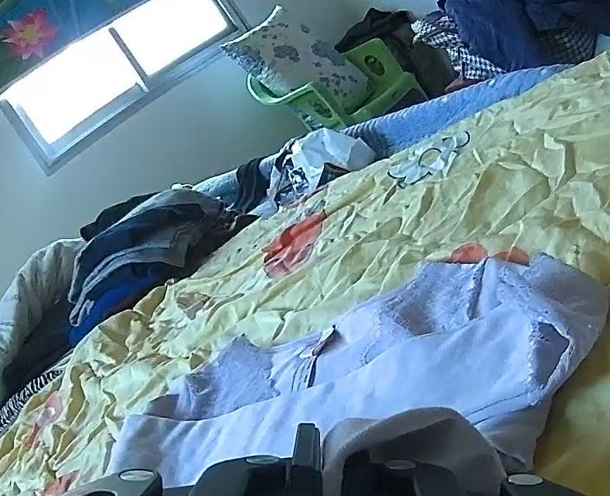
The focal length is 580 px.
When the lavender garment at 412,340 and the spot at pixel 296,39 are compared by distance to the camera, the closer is the lavender garment at 412,340.
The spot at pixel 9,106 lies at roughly 1972 millimeters from the camera.
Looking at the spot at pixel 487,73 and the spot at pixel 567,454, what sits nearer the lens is the spot at pixel 567,454.
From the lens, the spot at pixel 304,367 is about 395 millimeters away.
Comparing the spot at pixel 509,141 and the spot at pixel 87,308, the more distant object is the spot at pixel 87,308.
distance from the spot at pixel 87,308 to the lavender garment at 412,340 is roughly 682 millimeters
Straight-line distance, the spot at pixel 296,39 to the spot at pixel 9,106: 1155 millimeters.
